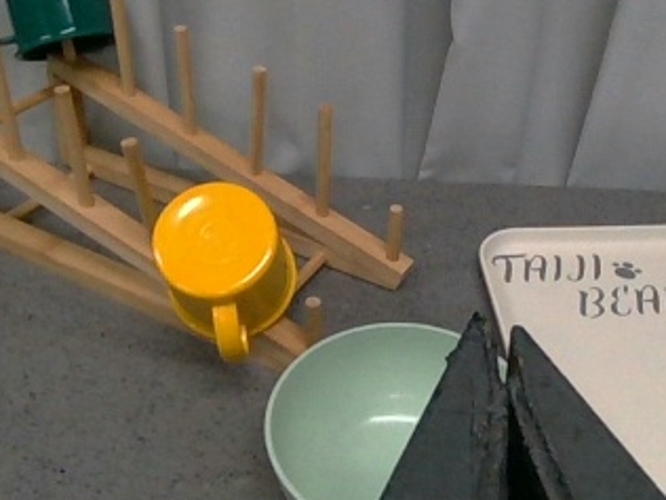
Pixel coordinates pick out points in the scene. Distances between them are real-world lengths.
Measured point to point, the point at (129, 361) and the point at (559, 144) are 383 millimeters apart.
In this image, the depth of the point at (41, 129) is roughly 655 millimeters.
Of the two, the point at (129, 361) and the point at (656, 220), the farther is the point at (656, 220).
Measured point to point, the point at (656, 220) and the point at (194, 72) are 389 millimeters apart.
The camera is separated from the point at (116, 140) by 704 millimeters.
